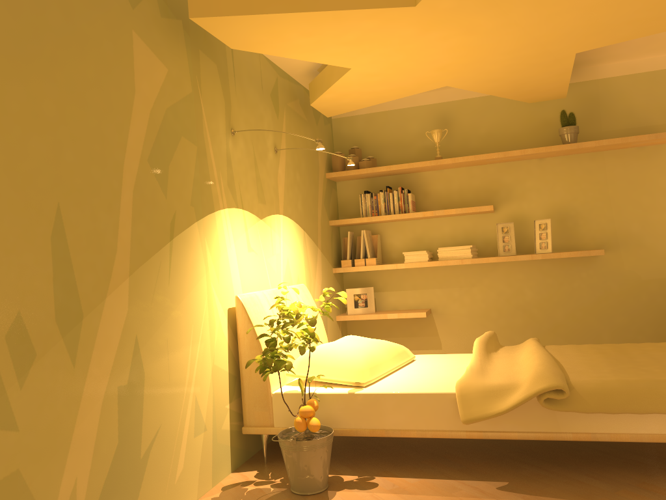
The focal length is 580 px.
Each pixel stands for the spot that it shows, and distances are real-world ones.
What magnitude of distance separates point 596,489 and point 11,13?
280cm

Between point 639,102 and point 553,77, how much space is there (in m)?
1.02

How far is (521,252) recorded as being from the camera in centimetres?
467

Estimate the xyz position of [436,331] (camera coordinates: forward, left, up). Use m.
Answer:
(4.87, -0.87, -0.69)

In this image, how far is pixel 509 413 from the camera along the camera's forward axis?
103 inches

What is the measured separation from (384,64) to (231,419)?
215cm

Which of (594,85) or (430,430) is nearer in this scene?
(430,430)

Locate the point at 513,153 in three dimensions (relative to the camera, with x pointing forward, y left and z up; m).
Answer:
(4.40, -1.38, 0.74)

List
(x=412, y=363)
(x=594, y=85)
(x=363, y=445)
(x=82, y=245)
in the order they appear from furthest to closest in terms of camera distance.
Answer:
(x=594, y=85), (x=412, y=363), (x=363, y=445), (x=82, y=245)

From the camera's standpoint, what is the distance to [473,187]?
15.7 feet

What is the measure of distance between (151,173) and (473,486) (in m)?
1.95

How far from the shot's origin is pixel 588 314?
14.8 feet

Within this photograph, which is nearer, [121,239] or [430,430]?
[121,239]

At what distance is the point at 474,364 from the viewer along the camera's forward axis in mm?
2920

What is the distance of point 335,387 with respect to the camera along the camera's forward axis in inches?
116

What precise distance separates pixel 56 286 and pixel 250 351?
1.27 metres

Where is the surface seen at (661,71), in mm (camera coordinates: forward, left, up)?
(4370, -2491, 1348)

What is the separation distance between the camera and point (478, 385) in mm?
2637

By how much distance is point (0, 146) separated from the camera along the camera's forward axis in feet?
5.67

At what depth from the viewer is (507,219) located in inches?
185

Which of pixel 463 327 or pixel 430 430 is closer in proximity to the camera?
pixel 430 430

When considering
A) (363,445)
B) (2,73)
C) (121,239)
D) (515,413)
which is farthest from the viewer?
(363,445)

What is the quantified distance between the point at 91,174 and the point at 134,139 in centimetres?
32
